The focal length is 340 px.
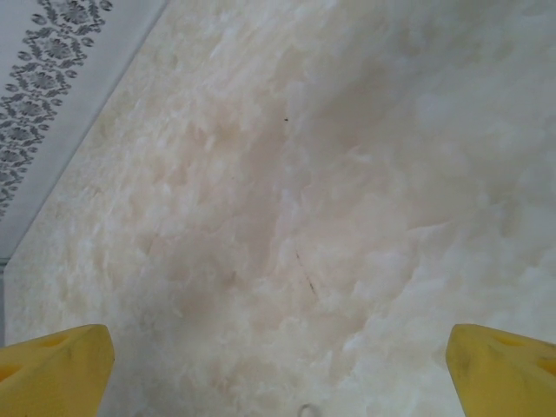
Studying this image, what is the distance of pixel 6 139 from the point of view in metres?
0.549

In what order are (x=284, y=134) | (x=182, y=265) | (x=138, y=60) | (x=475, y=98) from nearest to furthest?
(x=475, y=98) → (x=284, y=134) → (x=182, y=265) → (x=138, y=60)

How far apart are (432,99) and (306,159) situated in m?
0.092

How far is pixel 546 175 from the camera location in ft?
0.522

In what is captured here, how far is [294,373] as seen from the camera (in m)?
0.240

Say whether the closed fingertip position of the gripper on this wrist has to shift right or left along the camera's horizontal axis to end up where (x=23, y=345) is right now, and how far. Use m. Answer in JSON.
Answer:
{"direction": "left", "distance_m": 0.059}

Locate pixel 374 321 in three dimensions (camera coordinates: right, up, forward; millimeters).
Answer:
(58, -66, 206)

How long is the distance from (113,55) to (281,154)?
370mm

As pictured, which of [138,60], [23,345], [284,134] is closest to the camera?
[23,345]

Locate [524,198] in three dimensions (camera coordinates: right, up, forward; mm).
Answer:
(119, 7, 164)

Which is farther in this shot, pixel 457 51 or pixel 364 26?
pixel 364 26

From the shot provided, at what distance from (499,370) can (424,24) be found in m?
0.201

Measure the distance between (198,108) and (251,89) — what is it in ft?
0.249

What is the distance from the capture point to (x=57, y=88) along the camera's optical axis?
503mm

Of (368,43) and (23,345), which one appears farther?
(368,43)

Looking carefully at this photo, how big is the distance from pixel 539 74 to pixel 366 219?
11.4cm

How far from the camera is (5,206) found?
68.0 centimetres

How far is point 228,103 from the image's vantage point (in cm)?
31.7

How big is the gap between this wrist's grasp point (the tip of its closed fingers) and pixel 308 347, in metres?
0.153

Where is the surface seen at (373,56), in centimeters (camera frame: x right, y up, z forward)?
(6.3, 10.3, 22.4)

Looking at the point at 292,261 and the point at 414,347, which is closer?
the point at 414,347

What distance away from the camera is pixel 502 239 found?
0.551 feet

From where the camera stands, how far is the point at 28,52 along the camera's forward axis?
0.448 m

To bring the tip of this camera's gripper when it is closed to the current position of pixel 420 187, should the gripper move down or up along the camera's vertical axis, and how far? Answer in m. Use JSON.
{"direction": "up", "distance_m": 0.050}

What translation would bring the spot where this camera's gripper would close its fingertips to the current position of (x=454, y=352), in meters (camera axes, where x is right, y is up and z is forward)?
(0.047, -0.002, -0.003)

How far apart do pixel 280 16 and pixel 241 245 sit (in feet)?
0.641

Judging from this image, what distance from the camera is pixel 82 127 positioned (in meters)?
0.570
